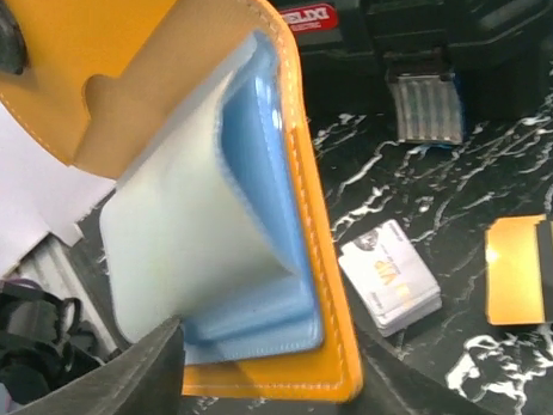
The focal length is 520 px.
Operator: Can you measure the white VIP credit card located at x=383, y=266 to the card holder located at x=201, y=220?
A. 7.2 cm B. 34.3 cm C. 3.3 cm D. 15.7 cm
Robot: B. 34.3 cm
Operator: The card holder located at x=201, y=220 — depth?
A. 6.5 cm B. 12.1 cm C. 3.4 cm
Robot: B. 12.1 cm
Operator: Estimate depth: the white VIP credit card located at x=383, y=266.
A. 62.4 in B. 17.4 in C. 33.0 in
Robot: B. 17.4 in
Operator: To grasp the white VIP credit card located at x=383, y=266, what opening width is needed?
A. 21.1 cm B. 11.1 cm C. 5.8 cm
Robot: C. 5.8 cm
